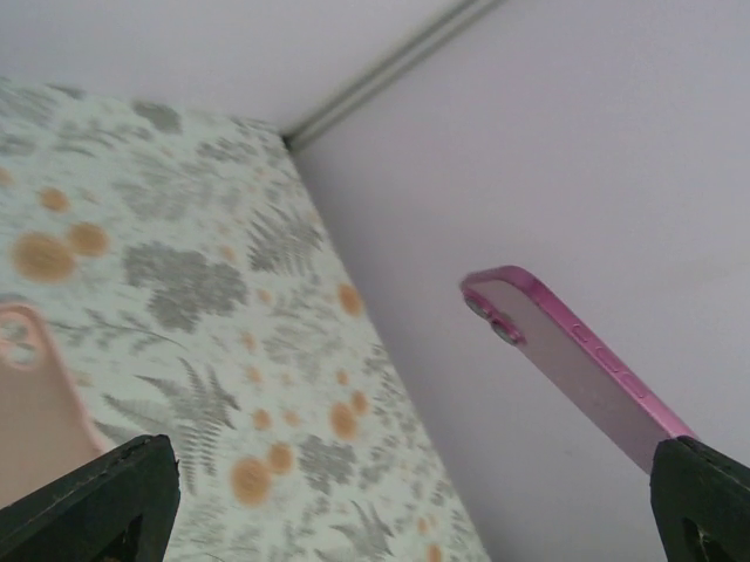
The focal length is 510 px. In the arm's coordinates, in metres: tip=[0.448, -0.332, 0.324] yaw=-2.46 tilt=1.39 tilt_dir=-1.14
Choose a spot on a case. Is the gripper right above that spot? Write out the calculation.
Case: at (574, 363)
Where the gripper would land: left of the picture
Offset right in the picture ~ 0.096 m
Offset up in the picture ~ 0.079 m
Picture right, in the arm's axes = (cos(yaw), sin(yaw)) = (cos(-2.46), sin(-2.46)) = (-0.777, -0.630)
Picture up, in the arm's axes = (-sin(yaw), cos(yaw)) = (0.630, -0.777)
Move = offset right * picture right + offset up * picture up = 0.096 * (-0.777, -0.630) + 0.079 * (0.630, -0.777) = (-0.025, -0.122) m
New position = tip + move = (0.448, -0.332) + (-0.025, -0.122) = (0.423, -0.454) m
Distance to move = sqrt((-0.025)**2 + (-0.122)**2) = 0.125 m
Lined up (within 0.02 m)? 0.125 >= 0.02, so no
